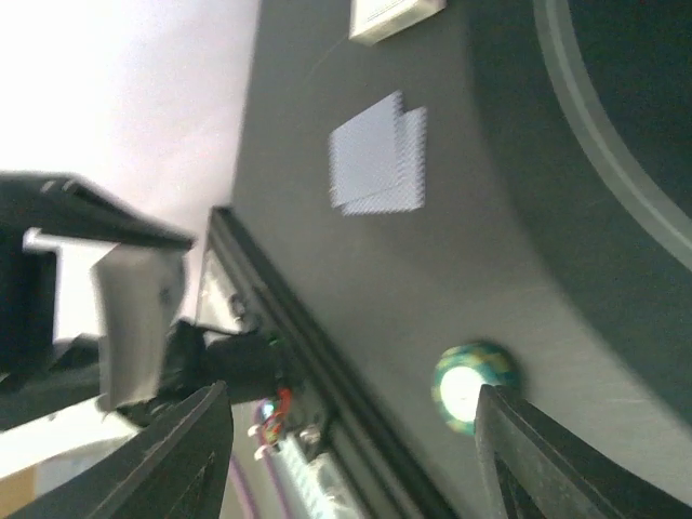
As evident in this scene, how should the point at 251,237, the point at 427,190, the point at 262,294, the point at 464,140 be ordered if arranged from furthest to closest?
1. the point at 251,237
2. the point at 262,294
3. the point at 427,190
4. the point at 464,140

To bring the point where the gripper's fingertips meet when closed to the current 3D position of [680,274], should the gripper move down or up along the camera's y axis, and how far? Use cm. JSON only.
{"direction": "up", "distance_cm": 2.9}

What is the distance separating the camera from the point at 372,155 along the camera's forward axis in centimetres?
29.9

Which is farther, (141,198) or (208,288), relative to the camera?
(208,288)

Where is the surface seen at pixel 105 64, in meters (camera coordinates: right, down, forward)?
(-0.280, -0.233, 0.495)

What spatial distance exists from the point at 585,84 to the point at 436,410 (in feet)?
0.602

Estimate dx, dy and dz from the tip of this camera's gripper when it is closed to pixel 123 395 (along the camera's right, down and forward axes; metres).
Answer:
(-0.089, 0.020, 0.071)

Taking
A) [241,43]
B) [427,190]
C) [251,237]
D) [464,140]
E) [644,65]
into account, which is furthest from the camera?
[241,43]

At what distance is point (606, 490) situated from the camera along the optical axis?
2.06 inches

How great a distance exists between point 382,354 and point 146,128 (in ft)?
1.474

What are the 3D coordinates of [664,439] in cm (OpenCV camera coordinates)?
(11.7, 6.5, 15.1)

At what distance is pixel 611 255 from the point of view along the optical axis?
165mm

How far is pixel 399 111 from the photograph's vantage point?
27.4 centimetres

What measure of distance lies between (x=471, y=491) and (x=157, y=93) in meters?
0.550

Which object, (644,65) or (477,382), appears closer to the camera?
(644,65)

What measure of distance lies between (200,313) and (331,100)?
1.520 ft

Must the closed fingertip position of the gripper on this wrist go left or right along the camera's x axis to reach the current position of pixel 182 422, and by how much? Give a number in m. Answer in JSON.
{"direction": "left", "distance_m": 0.030}

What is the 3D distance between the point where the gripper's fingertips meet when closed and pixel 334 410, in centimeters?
25.9

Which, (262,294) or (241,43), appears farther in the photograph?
(241,43)

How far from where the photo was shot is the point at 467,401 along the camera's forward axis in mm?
207

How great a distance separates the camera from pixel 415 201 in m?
0.262

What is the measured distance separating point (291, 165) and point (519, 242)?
0.861ft

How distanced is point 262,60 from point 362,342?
1.123ft

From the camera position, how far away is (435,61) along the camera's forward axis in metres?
0.245

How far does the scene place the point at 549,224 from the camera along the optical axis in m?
0.186

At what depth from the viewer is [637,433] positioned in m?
0.159

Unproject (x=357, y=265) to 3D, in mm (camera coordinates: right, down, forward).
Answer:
(12, 3, 318)
